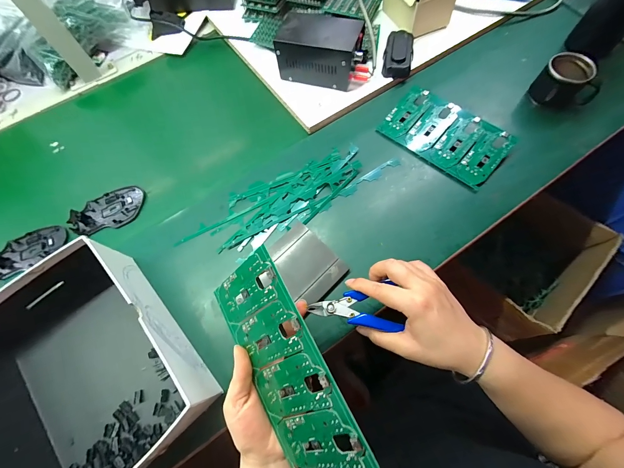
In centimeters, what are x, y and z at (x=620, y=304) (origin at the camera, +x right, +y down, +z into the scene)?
(101.8, 23.2, 90.5)

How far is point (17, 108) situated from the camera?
0.571 m

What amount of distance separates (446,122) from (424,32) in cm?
23.3

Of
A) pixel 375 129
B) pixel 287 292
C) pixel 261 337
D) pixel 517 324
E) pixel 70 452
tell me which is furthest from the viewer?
pixel 517 324

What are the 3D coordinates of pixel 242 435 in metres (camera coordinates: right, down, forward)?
(-0.066, 0.191, 0.260)

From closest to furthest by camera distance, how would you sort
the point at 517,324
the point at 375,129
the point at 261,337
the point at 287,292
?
the point at 287,292 → the point at 261,337 → the point at 375,129 → the point at 517,324

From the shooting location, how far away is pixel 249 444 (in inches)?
10.32

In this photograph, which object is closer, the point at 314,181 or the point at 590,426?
the point at 590,426

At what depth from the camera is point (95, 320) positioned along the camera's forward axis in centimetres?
37.6

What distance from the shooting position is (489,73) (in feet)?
1.687

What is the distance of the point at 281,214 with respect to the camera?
0.419 m

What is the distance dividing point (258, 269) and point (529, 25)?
2.337ft

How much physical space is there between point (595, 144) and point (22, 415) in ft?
2.797

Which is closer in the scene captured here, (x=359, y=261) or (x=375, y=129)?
(x=359, y=261)

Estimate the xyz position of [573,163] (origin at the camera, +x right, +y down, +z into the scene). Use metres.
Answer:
(0.404, -0.109, 0.424)

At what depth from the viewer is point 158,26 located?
0.618m

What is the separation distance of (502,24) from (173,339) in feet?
2.631

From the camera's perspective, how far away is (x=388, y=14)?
0.556 m

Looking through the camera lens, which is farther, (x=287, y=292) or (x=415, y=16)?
(x=415, y=16)

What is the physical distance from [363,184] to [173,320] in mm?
337

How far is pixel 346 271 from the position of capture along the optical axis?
1.248 feet

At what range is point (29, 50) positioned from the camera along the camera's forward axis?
1.808ft

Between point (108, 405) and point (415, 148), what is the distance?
555 mm
